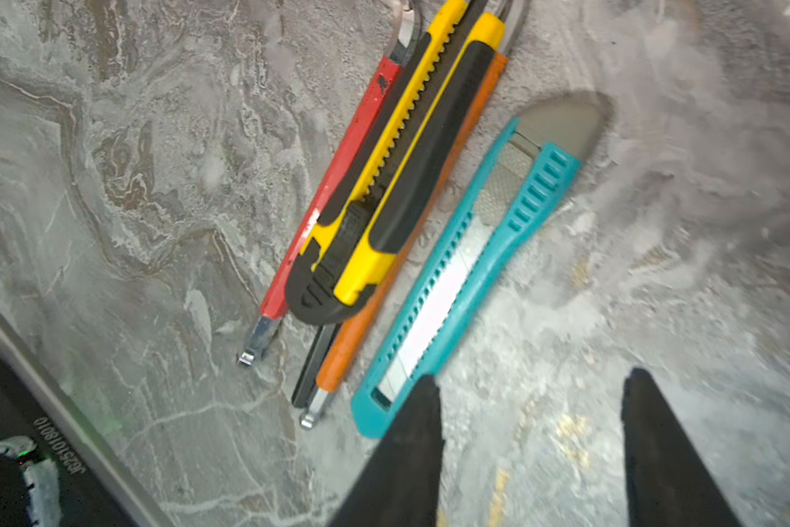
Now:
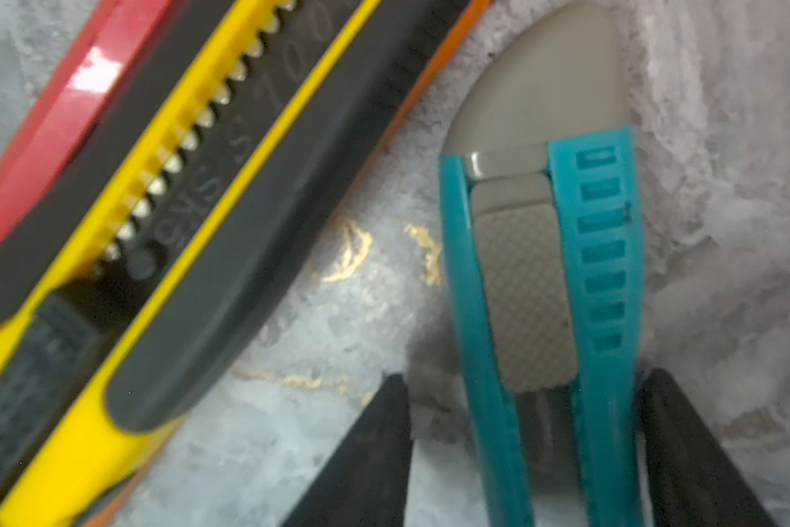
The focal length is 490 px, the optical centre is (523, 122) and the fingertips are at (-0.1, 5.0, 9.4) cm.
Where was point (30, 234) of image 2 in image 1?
[340, 189]
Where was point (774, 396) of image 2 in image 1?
[661, 239]
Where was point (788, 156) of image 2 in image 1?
[642, 115]
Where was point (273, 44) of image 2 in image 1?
[418, 103]
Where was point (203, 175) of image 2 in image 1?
[396, 157]
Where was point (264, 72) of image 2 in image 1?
[415, 114]
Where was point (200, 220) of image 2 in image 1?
[395, 172]
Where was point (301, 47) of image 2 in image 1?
[426, 103]
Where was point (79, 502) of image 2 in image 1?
[362, 283]
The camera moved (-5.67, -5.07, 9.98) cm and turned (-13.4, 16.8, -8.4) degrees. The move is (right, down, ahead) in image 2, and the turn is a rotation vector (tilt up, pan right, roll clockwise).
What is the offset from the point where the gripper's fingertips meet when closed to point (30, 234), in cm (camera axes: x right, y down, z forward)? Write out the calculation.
In image 1: (340, 189)
Lens distortion: small
Without the rotation = (340, 189) rotated by (13.4, -16.8, 8.4) degrees = (149, 31)
Disparity in y = 31 - 234 = -203 px
Pixels from centre = 31 - 122 = -91 px
Depth = (focal length * move down - pixels from centre * move ahead) / disparity = (490 * (-5.07) - (-91) * 9.98) / (-203) = (-2484.3 - (-908.18)) / (-203) = -1576.12 / (-203) = 7.8 cm
Right of the camera = (x - centre x) * depth / focal length = (30 - 523) * 7.8 / 490 = -7.8 cm
Down from the camera = (y - centre y) * depth / focal length = (234 - 122) * 7.8 / 490 = 1.8 cm
Offset = (right, down, depth) - fingertips = (-7.8, 1.8, 7.8) - (-0.1, 5.0, 9.4) = (-7.7, -3.2, -1.6) cm
Is that point where the fingertips would close? no
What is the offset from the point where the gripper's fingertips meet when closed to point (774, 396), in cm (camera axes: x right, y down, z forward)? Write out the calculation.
In image 1: (661, 239)
Lens distortion: small
Without the rotation = (661, 239) rotated by (13.4, -16.8, 8.4) degrees = (503, 127)
Disparity in x = 503 - 774 = -271 px
Pixels from centre = 503 - 523 = -20 px
Depth = (focal length * move right - pixels from centre * move ahead) / disparity = (490 * (-5.67) - (-20) * 9.98) / (-271) = (-2778.3 - (-199.6)) / (-271) = -2578.7 / (-271) = 9.5 cm
Right of the camera ~ 4.9 cm
Down from the camera ~ 5.0 cm
Offset = (right, down, depth) - fingertips = (4.9, 5.0, 9.5) - (-0.1, 5.0, 9.4) = (5.0, 0.0, 0.1) cm
Is that point where the fingertips would close? no
